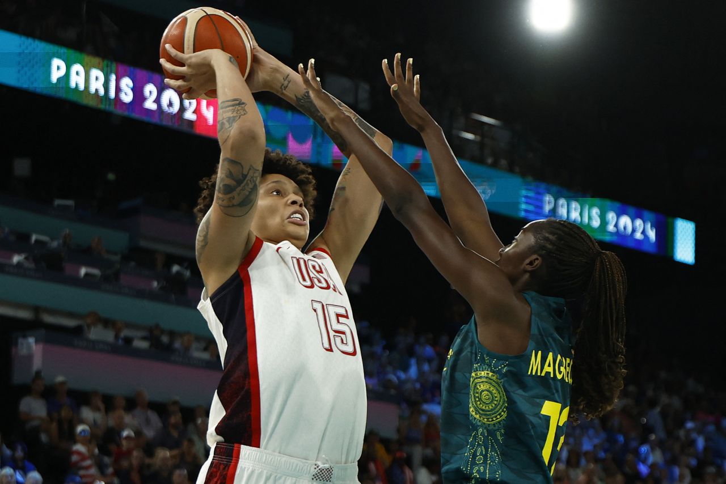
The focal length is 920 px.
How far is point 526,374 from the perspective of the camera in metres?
2.51

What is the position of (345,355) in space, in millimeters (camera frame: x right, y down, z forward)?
(-55, 345, 2805)

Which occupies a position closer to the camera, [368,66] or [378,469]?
[378,469]

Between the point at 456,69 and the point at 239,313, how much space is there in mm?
15232

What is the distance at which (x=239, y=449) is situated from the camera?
265 cm

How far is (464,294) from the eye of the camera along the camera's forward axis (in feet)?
8.19

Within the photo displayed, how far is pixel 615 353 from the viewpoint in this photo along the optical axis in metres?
2.63

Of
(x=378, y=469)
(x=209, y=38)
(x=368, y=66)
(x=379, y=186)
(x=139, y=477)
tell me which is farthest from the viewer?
(x=368, y=66)

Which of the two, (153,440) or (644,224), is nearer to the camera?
(153,440)

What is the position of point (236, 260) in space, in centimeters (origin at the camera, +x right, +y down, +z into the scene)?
(-38, 6, 278)

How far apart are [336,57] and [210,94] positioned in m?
12.6

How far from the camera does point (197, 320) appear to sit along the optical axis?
12203 mm

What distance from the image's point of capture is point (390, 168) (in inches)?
102

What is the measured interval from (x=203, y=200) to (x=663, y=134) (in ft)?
59.7

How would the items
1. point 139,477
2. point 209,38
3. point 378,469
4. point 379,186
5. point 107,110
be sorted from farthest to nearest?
point 107,110
point 378,469
point 139,477
point 209,38
point 379,186

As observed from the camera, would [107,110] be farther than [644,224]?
No

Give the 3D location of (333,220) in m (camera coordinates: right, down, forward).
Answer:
(-0.10, -0.08, 3.27)

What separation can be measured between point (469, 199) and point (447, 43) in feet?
50.5

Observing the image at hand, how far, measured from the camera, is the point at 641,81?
1858cm

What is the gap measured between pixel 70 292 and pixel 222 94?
894 centimetres

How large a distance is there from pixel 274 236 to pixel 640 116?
17891 mm

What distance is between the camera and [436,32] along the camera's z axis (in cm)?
1830

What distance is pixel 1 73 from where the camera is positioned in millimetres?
12430
